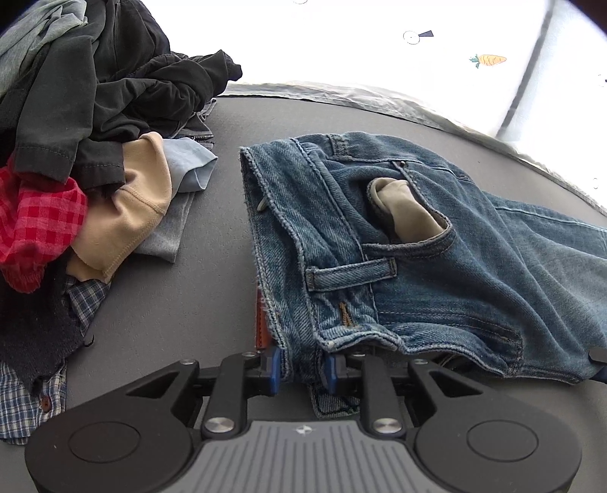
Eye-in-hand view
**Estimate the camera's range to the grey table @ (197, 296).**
20.5 cm.

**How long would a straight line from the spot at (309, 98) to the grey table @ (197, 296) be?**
About 39.6 cm, straight-line.

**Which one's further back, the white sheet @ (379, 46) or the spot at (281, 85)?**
The spot at (281, 85), I'd say.

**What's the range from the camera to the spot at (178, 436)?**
Its depth is about 5.3 cm.

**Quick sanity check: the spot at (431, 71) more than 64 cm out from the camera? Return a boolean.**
False

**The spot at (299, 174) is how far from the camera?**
Depth: 15.6 cm.

